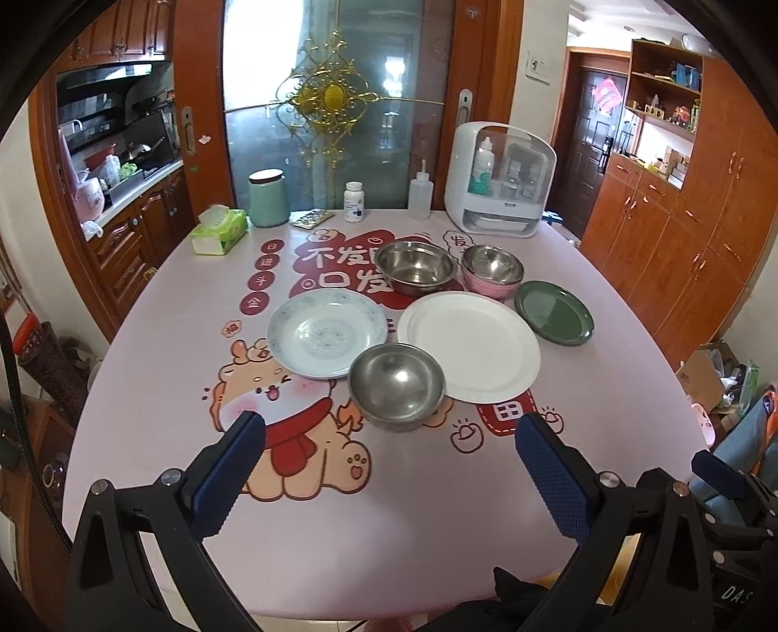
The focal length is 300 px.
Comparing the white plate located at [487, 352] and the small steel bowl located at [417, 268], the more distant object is the small steel bowl.
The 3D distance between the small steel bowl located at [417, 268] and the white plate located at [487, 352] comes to 22.6 centimeters.
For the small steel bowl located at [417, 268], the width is 14.4 centimeters.
